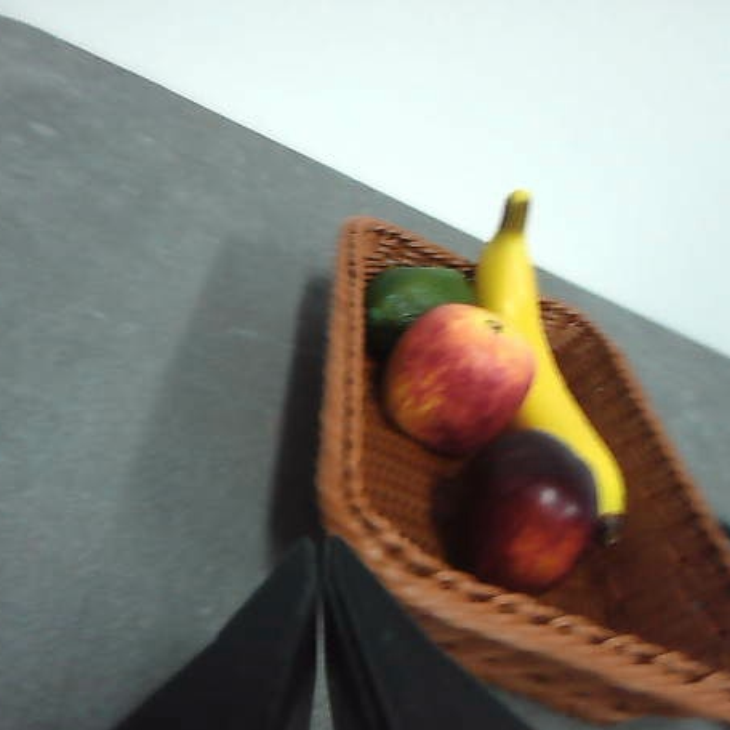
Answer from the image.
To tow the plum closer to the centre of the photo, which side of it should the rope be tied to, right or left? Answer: left
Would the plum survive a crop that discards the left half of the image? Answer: yes
